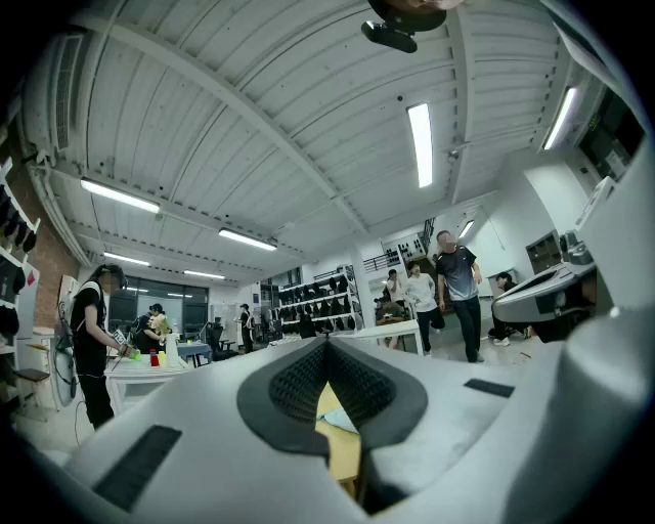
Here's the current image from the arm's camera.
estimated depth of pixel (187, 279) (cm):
400
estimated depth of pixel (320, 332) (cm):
330
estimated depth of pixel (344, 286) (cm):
321
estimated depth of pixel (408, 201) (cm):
289
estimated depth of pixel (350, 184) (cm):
233
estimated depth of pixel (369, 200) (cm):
276
